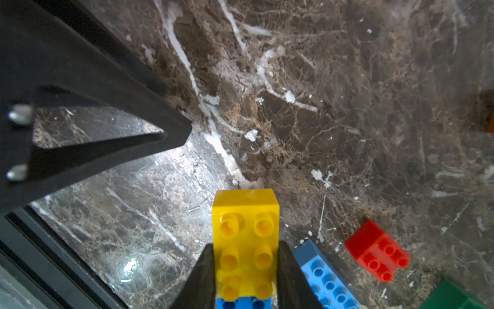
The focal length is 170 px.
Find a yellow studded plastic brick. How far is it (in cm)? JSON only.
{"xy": [246, 210], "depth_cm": 8.1}
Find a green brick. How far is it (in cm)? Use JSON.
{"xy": [450, 296], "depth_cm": 16.0}
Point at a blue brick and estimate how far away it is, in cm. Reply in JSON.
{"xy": [326, 282], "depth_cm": 13.9}
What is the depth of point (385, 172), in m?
0.146
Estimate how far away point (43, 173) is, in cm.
6.5
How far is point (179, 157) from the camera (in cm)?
14.1
